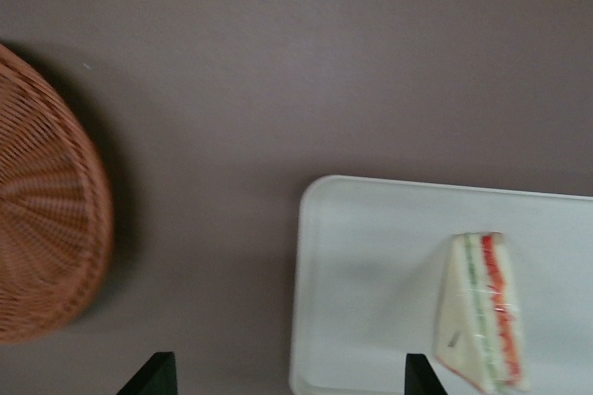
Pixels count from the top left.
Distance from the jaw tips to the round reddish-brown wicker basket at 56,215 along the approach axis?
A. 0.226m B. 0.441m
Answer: A
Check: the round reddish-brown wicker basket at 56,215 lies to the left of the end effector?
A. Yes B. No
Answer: A
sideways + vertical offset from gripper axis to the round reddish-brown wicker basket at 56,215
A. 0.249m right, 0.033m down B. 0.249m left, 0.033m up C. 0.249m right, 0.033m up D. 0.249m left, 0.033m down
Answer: B
